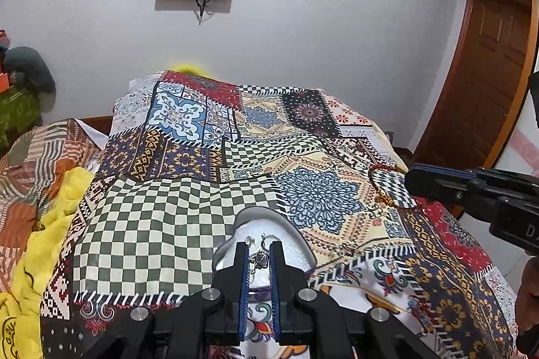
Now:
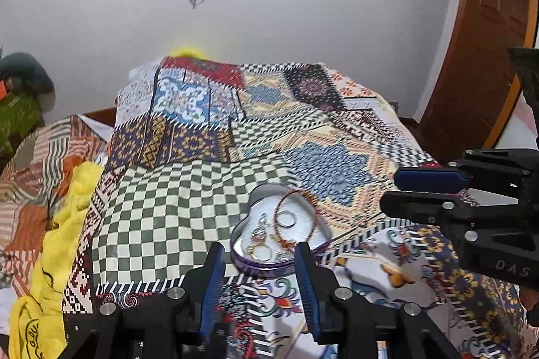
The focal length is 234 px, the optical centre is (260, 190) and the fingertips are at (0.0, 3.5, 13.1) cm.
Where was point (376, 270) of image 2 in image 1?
[360, 299]
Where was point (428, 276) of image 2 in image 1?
[414, 307]
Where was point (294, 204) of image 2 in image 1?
[280, 229]
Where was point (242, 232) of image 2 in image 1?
[225, 253]
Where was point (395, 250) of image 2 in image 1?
[381, 280]
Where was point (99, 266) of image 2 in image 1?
[79, 274]
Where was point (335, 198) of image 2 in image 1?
[322, 225]
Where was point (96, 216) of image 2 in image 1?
[82, 223]
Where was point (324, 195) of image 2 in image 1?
[311, 221]
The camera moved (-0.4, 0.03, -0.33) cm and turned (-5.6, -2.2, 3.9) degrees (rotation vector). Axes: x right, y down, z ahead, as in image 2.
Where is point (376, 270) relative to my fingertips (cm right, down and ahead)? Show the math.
Same point in image 1: (360, 299)
Lens distortion: too large to triangulate
Depth by eye ≈ 19.4 cm
Right of the camera ≈ 11.0 cm
Down from the camera ≈ 7.6 cm
From the fingertips = (right, down, depth) - fingertips = (11.0, 7.6, 19.4) - (0.0, 3.5, 13.1) = (11.0, 4.1, 6.3) cm
Would closing now pinch that exact spot? no
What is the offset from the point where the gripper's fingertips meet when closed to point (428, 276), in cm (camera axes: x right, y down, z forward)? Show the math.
Same point in image 1: (414, 307)
Lens distortion: too large to triangulate
Depth by eye ≈ 18.5 cm
Right of the camera ≈ 17.4 cm
Down from the camera ≈ 9.0 cm
From the fingertips = (right, down, depth) - fingertips = (17.4, 9.0, 18.5) - (0.0, 3.5, 13.1) = (17.4, 5.5, 5.4) cm
Would closing now pinch that exact spot? no
